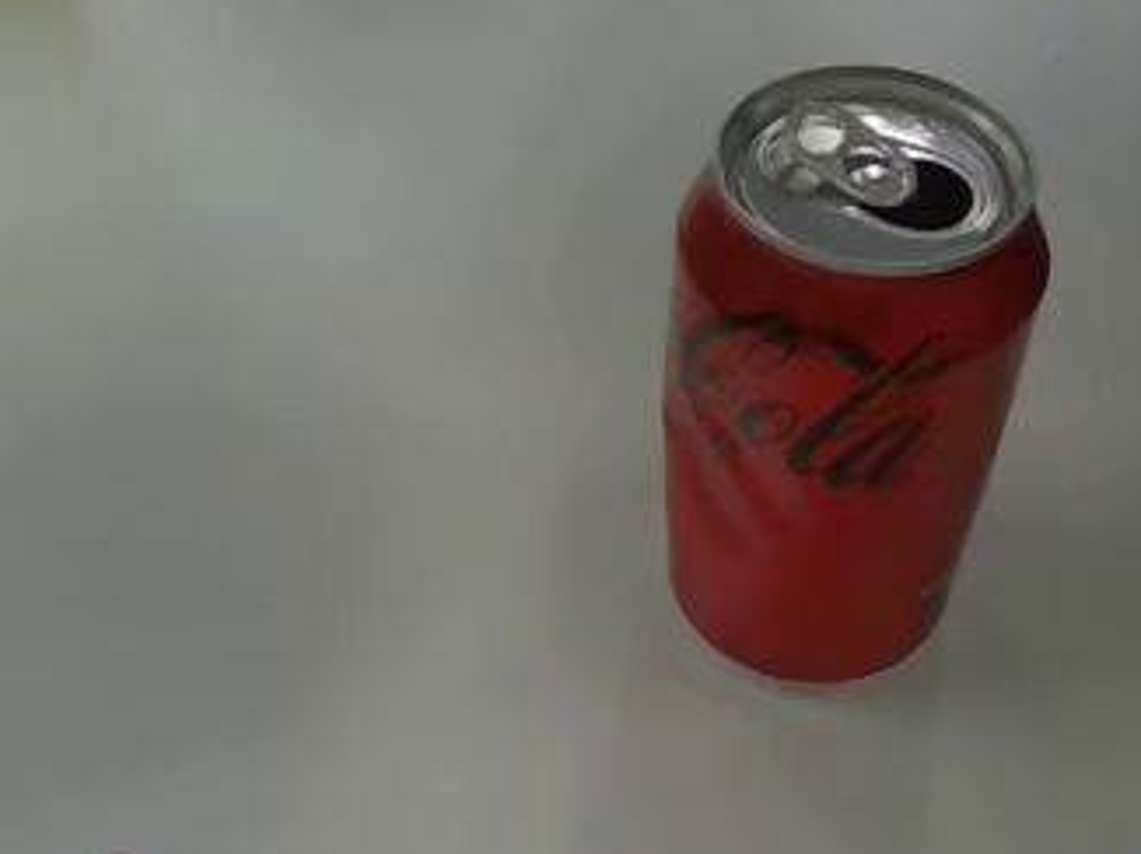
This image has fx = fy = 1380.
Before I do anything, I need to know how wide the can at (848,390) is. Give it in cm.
roughly 6.3 cm

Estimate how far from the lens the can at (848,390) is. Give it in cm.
roughly 23.0 cm

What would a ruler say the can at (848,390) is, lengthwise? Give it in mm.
roughly 130 mm

